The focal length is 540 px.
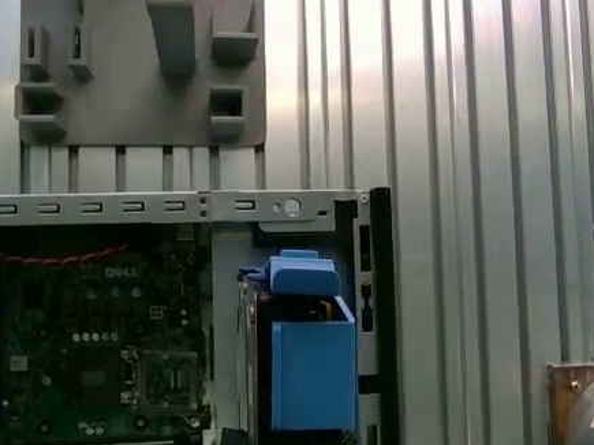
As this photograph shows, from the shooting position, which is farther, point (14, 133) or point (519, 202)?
point (519, 202)

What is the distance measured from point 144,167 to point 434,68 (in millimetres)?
278

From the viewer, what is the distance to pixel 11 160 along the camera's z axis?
434 millimetres

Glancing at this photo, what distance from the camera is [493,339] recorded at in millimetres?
495

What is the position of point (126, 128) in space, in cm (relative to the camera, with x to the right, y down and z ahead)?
(-14.4, -7.9, 44.6)

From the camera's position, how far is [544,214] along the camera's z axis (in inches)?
20.17

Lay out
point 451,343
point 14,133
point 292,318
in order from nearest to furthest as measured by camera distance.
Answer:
point 292,318 → point 14,133 → point 451,343

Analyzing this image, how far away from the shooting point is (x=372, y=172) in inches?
19.18

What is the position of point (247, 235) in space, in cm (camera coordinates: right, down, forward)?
(-2.8, 0.7, 30.7)

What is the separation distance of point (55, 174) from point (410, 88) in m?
0.32

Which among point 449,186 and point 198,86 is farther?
point 449,186

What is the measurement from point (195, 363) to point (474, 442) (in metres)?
0.26

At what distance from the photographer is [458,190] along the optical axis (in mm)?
500

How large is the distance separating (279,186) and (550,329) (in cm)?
28.1

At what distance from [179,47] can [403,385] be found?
338 millimetres

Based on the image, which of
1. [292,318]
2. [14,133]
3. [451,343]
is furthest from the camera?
[451,343]

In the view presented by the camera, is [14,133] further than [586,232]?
No

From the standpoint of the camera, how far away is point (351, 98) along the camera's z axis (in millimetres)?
489

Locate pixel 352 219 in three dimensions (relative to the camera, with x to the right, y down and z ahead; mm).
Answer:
(31, -2, 308)

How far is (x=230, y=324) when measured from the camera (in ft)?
0.99

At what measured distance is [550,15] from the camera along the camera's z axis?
0.53 metres

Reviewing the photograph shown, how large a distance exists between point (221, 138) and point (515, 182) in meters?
0.27

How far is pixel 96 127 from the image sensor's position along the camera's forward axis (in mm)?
442
